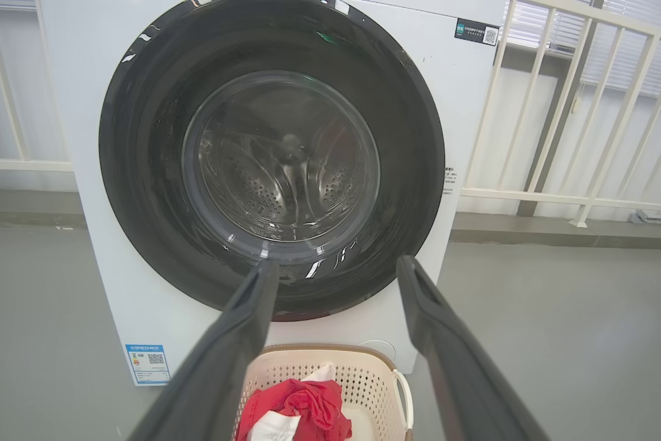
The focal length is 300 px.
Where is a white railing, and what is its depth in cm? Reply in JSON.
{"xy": [658, 201], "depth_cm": 171.3}
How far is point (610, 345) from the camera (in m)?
0.83
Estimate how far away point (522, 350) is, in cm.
79.3
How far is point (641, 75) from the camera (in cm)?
135.6
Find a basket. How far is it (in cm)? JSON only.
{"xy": [375, 408], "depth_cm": 56.9}
